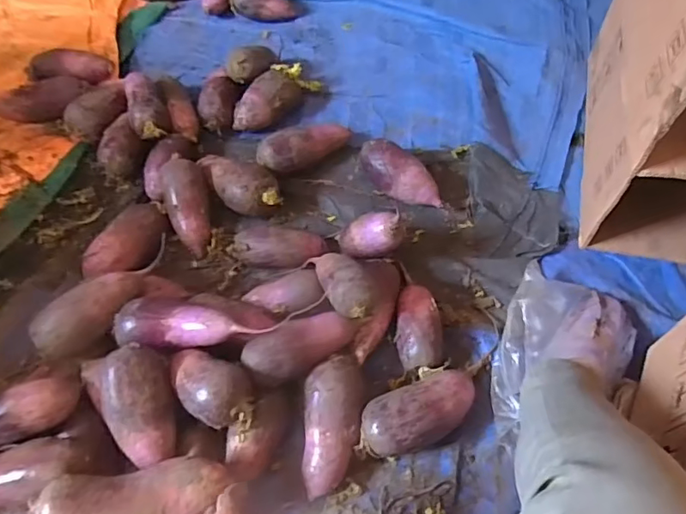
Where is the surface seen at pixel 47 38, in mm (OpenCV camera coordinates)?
(-593, -446, 1166)

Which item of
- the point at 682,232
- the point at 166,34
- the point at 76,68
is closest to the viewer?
the point at 682,232

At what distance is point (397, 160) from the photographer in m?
0.837

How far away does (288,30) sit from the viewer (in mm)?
1102

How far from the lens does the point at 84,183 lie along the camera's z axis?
97.5 centimetres

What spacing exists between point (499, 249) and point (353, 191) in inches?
10.78

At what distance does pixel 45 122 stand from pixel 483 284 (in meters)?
0.822

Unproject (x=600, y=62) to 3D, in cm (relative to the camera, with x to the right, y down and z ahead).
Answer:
(44.8, -33.9, 85.0)

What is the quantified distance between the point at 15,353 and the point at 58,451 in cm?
24.7

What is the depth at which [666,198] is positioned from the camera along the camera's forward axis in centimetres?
78.7

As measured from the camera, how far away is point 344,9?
1124 millimetres

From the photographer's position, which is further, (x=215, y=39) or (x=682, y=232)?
(x=215, y=39)

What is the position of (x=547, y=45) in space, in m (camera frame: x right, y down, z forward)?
(0.404, -0.416, 0.979)

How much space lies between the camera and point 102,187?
0.949 m

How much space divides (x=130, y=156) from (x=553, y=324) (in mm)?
729

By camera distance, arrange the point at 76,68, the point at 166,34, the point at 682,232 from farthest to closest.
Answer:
the point at 166,34, the point at 76,68, the point at 682,232

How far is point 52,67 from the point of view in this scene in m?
1.021

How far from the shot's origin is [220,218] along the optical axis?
34.78 inches

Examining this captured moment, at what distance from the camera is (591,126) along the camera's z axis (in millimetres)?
872

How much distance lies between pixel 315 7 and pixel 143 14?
1.148 feet

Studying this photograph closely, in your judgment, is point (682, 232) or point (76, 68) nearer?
point (682, 232)

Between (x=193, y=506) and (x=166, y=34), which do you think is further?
(x=166, y=34)

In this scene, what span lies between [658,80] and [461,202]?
1.340ft
